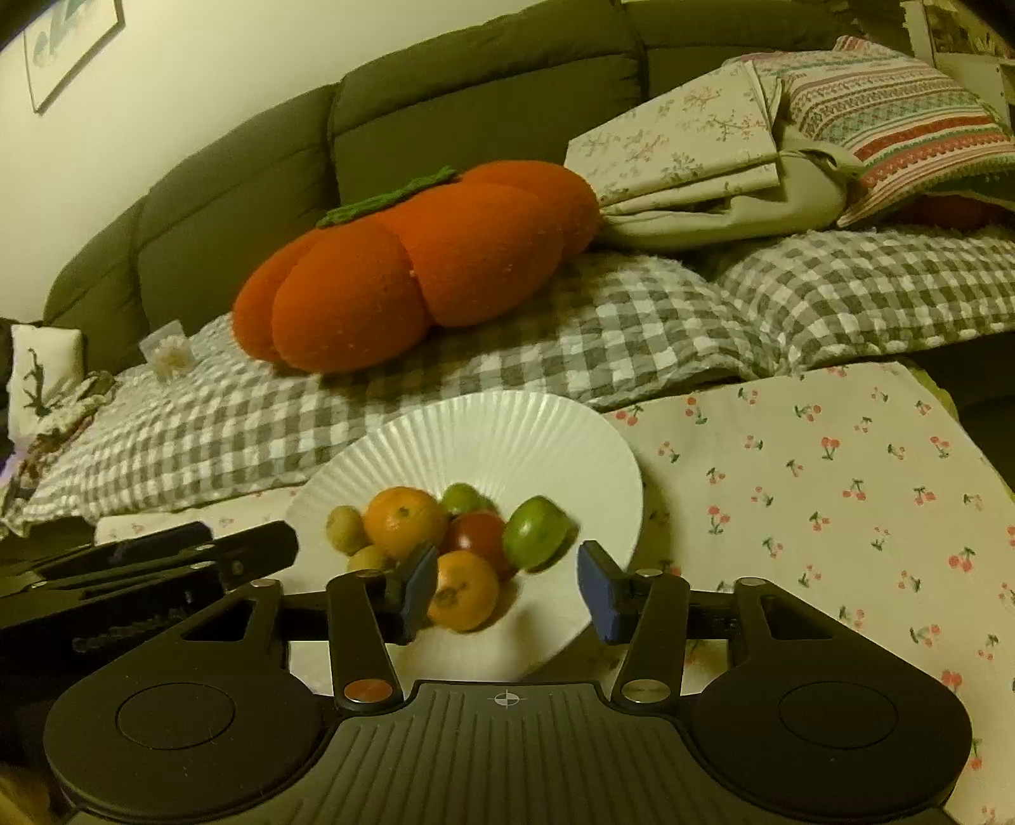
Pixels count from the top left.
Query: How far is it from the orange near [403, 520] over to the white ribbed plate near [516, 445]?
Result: 8.4 cm.
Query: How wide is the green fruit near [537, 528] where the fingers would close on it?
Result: 3.4 cm.
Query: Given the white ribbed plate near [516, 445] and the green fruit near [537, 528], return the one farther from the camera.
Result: The white ribbed plate.
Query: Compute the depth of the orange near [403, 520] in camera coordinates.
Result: 23.7 cm.
